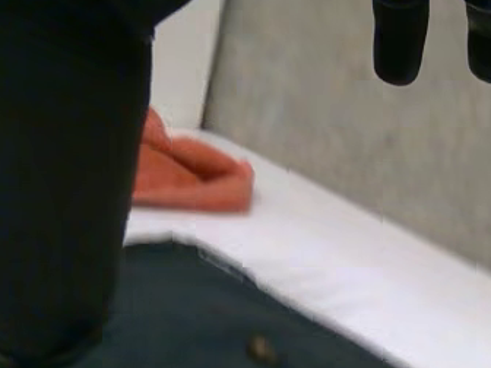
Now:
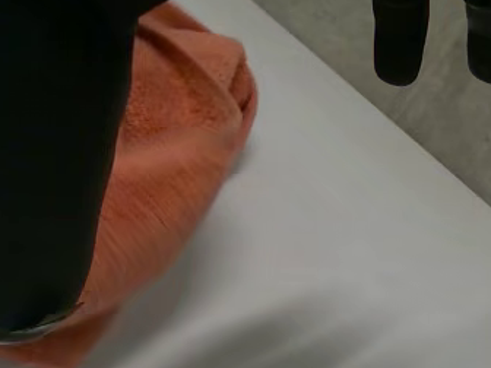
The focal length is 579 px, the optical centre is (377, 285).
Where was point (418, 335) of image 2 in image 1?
out of view
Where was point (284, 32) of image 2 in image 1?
[375, 219]
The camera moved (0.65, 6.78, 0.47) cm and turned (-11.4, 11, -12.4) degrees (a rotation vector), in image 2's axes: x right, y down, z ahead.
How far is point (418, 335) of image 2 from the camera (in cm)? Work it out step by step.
In image 1: out of view, so can't triangulate
Depth ~ 33.8 cm
